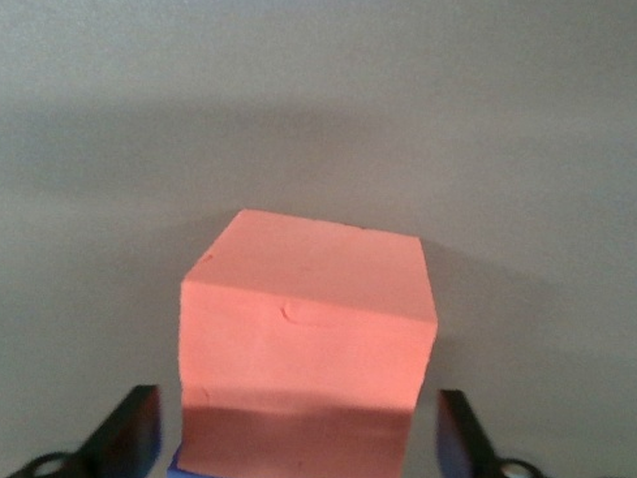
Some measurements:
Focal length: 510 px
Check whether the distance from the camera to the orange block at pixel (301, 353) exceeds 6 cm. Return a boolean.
true
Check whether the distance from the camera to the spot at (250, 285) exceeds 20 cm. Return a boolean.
false
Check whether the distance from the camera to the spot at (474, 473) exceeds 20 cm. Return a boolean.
false
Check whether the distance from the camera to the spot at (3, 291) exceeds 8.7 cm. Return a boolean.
true
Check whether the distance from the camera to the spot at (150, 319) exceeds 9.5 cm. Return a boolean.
true
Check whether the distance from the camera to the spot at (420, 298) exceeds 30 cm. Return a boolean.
false
